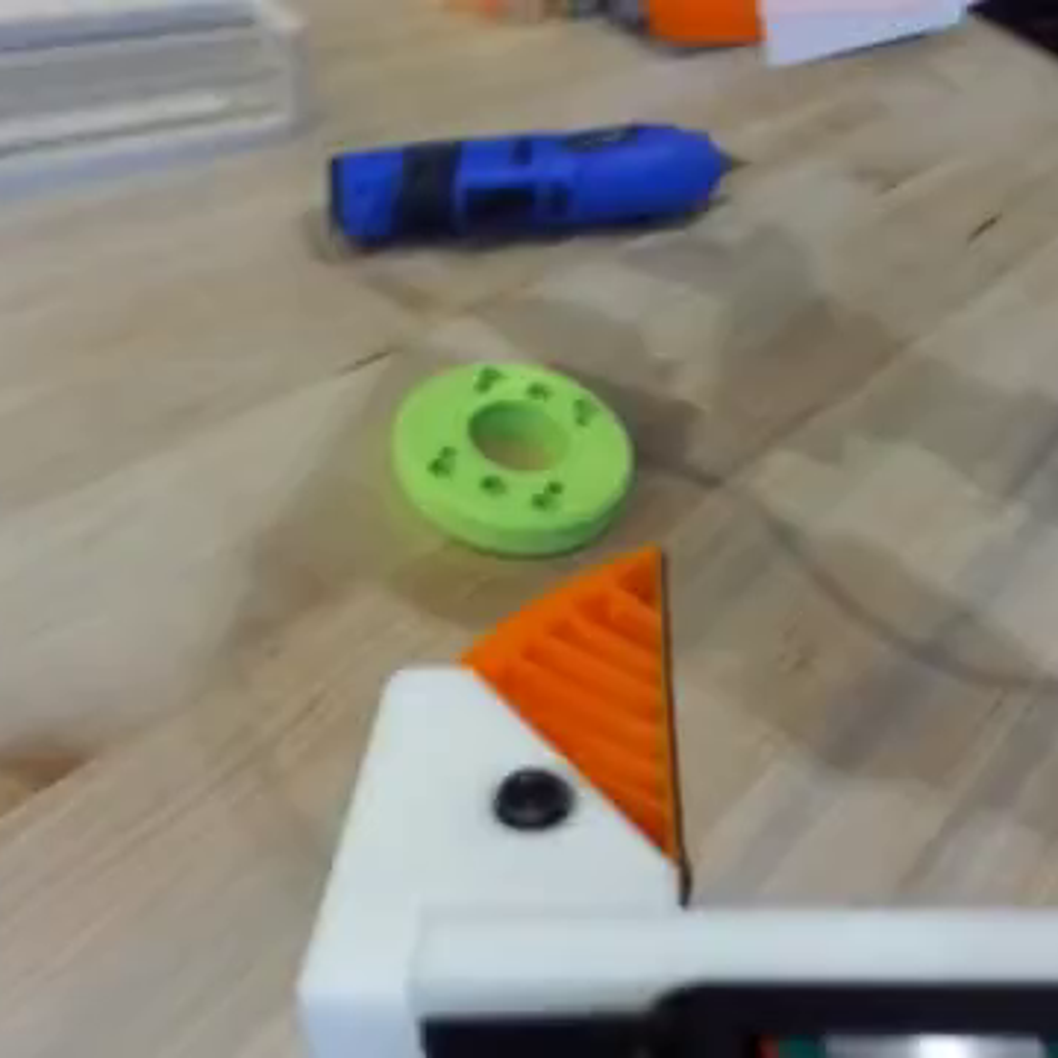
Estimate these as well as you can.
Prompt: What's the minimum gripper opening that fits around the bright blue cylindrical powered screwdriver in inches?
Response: 1.8

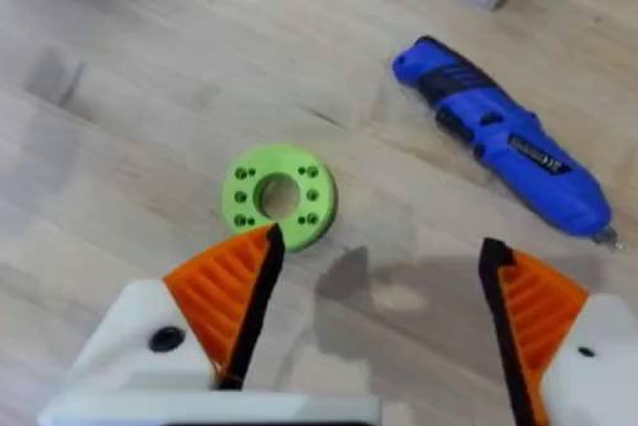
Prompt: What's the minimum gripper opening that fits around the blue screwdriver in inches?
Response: 2.0

